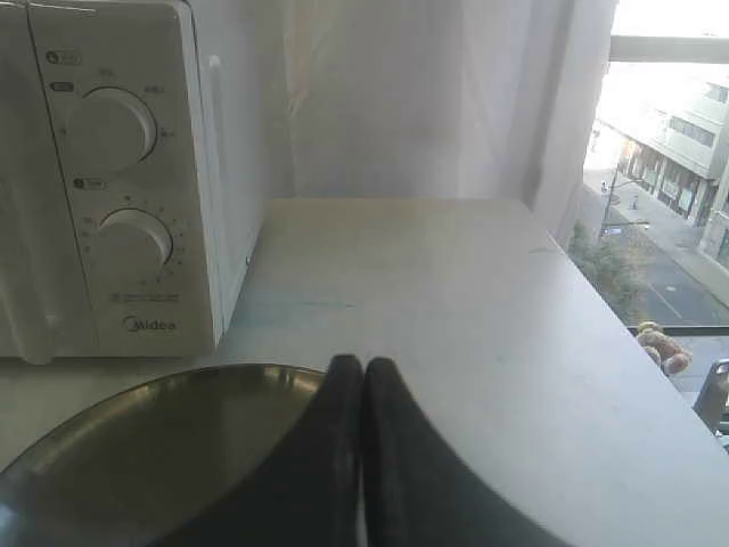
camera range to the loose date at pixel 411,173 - No loose date in view
